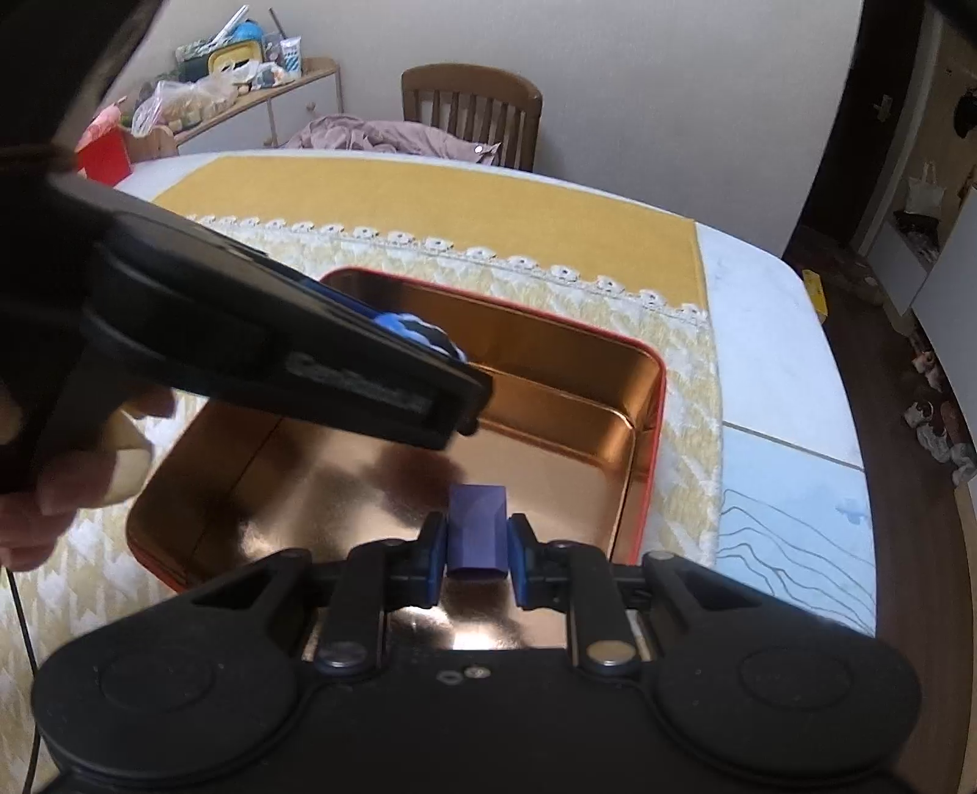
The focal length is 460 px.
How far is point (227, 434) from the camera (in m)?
0.193
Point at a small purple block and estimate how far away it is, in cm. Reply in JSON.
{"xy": [476, 508], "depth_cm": 13.0}
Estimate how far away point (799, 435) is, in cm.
25.6
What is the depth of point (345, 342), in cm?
7.4
